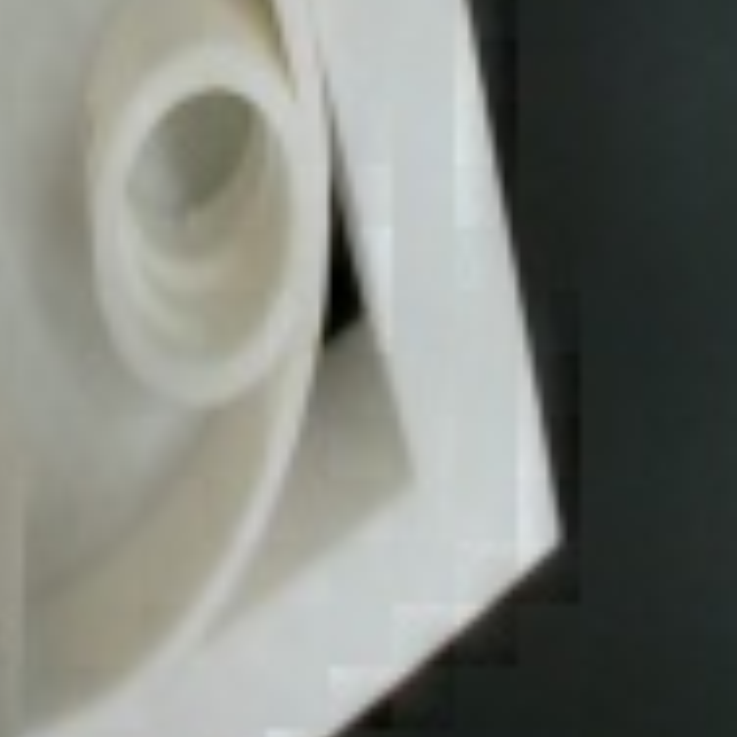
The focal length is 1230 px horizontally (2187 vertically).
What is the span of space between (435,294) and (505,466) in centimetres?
2.3

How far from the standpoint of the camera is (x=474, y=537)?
203 millimetres

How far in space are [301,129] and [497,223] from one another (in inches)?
1.28

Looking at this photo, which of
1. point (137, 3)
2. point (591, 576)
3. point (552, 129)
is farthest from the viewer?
point (591, 576)

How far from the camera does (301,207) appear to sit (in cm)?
17.3

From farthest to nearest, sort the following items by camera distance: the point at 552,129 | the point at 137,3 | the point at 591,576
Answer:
the point at 591,576, the point at 552,129, the point at 137,3

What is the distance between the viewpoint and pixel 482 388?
0.638ft

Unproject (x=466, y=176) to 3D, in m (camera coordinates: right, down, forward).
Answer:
(0.014, -0.016, 0.182)

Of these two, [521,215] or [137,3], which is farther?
[521,215]

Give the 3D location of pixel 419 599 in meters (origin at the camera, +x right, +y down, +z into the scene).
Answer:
(0.008, 0.021, 0.204)

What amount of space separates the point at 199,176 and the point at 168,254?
1.0cm

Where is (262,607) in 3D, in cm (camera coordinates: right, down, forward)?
(-1.7, 2.1, 19.5)

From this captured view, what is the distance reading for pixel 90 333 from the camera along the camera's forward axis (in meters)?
0.194

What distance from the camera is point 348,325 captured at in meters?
0.220

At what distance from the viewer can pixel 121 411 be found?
0.656 feet

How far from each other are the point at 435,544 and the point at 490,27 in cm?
5.0

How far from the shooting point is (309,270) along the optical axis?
0.580 ft

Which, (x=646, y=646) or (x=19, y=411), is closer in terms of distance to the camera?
(x=19, y=411)

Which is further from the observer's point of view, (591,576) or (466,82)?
(591,576)

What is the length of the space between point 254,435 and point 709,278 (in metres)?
0.097

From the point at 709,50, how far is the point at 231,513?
0.324ft

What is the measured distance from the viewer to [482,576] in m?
0.206

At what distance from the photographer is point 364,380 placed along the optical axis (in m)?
0.212
